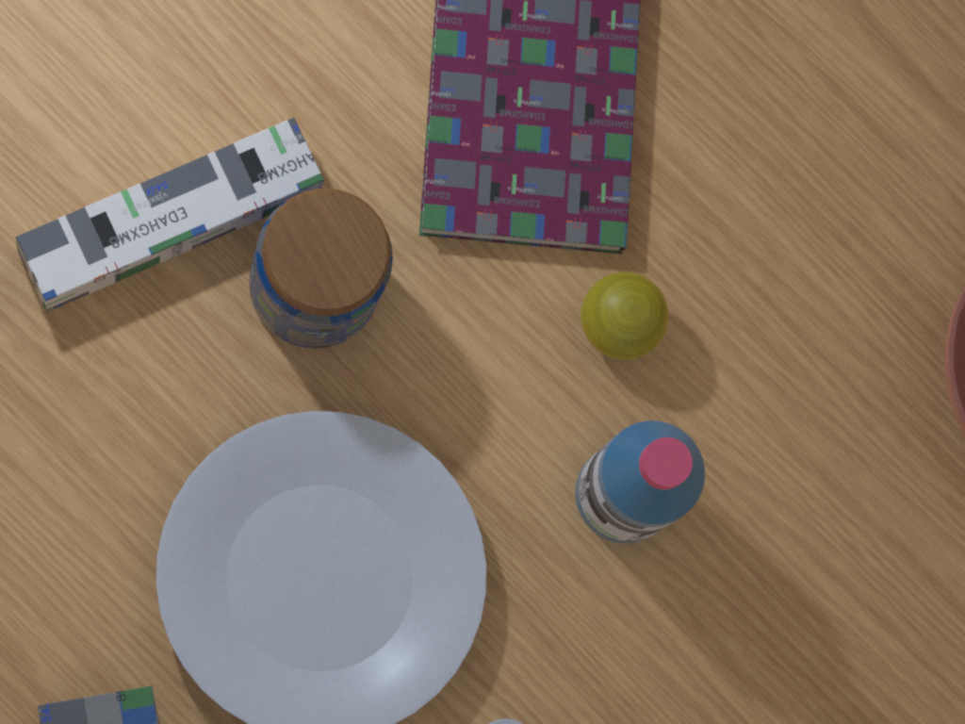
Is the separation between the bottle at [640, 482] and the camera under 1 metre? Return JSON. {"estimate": false}
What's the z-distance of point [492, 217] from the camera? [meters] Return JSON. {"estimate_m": 1.87}
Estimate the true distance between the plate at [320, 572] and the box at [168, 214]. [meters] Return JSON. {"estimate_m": 0.25}
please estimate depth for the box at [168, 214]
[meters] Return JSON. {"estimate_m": 1.82}
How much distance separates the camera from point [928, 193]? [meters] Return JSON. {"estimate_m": 1.93}
